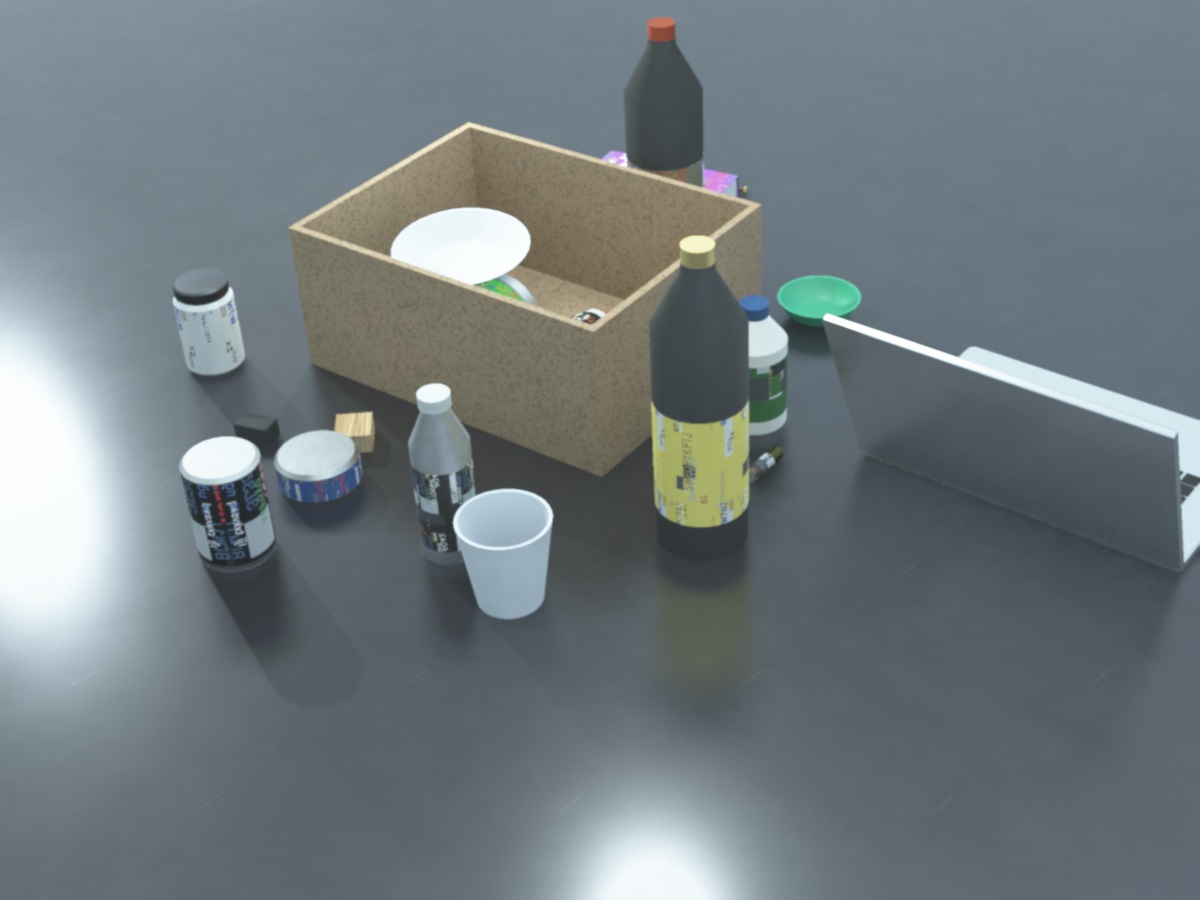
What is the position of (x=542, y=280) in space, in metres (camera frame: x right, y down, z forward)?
(-0.068, -0.200, 2.090)

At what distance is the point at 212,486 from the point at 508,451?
0.331 meters

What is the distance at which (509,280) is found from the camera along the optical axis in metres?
1.906

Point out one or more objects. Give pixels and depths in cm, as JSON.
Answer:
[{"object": "jar", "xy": [208, 322], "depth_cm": 191.2}, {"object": "block", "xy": [357, 429], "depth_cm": 182.1}]

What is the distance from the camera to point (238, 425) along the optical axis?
1840 mm

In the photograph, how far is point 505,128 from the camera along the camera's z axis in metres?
2.445

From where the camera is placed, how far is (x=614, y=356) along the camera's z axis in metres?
1.716

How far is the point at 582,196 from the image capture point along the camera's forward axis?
200.2 centimetres

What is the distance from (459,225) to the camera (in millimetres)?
1963

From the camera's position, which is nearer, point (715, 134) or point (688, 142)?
point (688, 142)

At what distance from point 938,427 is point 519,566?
0.416 meters

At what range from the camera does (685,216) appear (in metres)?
1.925

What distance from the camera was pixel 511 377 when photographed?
5.827ft

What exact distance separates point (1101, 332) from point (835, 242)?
35.1 cm

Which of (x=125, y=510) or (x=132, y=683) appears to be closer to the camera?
(x=132, y=683)

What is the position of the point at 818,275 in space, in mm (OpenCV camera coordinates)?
(256, -205, 2076)

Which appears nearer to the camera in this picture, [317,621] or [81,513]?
[317,621]

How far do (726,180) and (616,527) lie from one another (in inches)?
26.97
